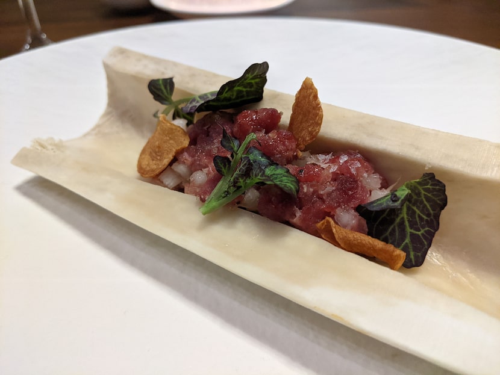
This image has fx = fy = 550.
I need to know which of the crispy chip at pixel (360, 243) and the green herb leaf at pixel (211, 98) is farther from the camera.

green herb leaf

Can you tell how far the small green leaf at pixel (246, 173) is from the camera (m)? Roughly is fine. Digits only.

0.21

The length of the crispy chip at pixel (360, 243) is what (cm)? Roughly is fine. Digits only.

3

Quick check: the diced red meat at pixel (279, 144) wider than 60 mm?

No.

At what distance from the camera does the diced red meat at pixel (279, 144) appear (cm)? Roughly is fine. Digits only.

22

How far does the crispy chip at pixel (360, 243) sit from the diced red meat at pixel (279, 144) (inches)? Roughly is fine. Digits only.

2

